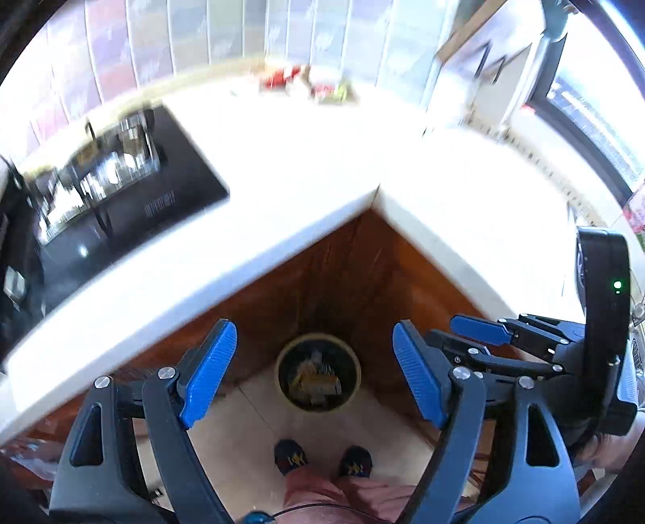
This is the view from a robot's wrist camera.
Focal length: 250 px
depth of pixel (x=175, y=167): 27.5 cm.
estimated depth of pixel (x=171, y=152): 29.2 cm.
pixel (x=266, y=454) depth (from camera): 66.0 cm.
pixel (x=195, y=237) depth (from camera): 22.6 cm.
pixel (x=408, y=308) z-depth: 40.1 cm.
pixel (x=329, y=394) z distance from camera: 76.3 cm.
